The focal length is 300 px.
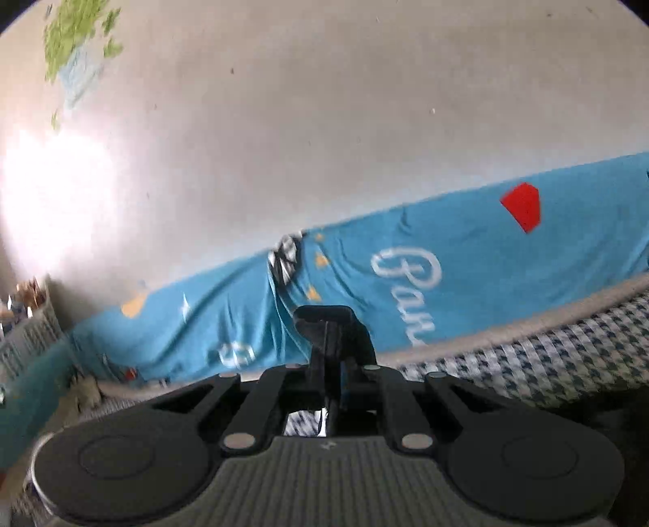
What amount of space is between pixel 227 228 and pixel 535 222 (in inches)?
18.19

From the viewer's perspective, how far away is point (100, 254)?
0.563 m

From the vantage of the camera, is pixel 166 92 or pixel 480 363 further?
pixel 166 92

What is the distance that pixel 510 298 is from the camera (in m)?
0.328

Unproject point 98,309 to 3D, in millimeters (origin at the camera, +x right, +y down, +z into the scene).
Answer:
(-613, 75, 638)

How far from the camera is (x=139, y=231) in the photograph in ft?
1.703

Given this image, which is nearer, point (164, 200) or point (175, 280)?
point (164, 200)

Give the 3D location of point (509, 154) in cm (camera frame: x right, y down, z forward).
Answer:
(26.7, -18.7, 35.7)

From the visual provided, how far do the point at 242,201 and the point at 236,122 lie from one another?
0.428ft

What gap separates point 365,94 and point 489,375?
0.396 metres

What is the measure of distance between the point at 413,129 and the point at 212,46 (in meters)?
0.355

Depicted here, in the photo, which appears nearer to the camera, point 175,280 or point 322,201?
point 322,201

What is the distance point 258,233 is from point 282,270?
11.2 centimetres

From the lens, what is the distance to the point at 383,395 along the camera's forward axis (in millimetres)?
78

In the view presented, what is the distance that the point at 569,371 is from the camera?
0.232 meters

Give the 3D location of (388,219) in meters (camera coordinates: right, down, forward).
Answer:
(0.077, -0.079, 0.371)

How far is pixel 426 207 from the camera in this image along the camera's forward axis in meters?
0.359

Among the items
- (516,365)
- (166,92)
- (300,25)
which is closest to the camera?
(516,365)

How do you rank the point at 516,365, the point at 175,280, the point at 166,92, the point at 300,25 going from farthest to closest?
the point at 175,280 → the point at 166,92 → the point at 300,25 → the point at 516,365

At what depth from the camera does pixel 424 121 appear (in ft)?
1.206

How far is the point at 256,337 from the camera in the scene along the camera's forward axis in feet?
1.398

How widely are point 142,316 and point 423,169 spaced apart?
55.7 centimetres

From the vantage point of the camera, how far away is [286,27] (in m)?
0.333
